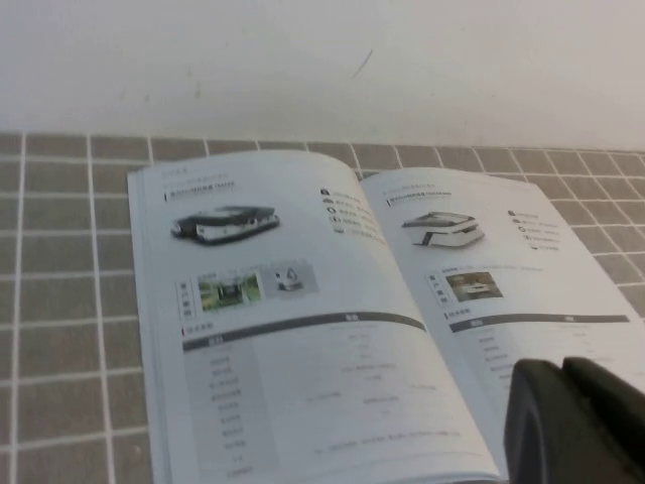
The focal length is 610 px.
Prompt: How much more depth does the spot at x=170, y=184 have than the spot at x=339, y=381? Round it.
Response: ~0.13 meters

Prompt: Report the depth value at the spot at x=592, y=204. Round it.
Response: ~0.70 meters

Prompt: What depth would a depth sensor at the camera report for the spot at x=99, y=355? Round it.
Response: ~0.40 meters

